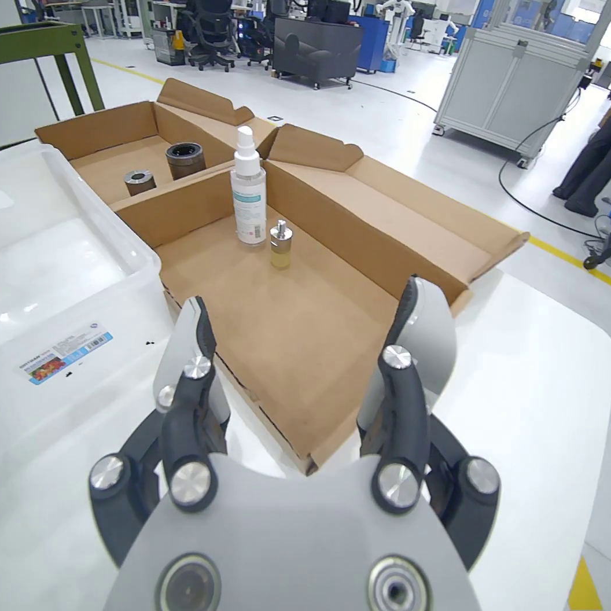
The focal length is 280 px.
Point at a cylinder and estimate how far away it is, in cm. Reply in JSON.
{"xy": [186, 159], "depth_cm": 37.7}
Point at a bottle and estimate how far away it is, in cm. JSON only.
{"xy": [248, 177], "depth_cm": 30.2}
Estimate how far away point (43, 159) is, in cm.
32.7
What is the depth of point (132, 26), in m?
4.43
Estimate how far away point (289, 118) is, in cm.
245.7
